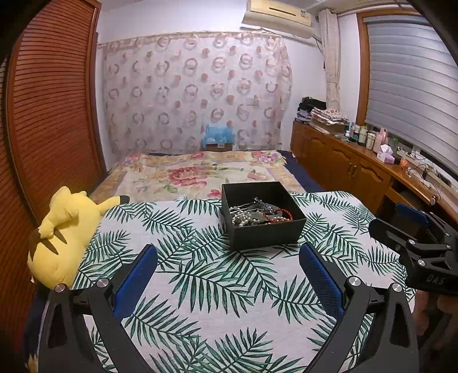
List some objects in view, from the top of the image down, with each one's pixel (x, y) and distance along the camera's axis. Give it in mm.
patterned curtain: [161, 93], 1654 mm
blue plastic bag: [212, 134], 1987 mm
wooden cabinet: [342, 162], 1336 mm
floral blanket: [142, 177], 1086 mm
wooden cabinet: [370, 183], 1035 mm
black box: [274, 193], 381 mm
floral blanket: [207, 306], 204 mm

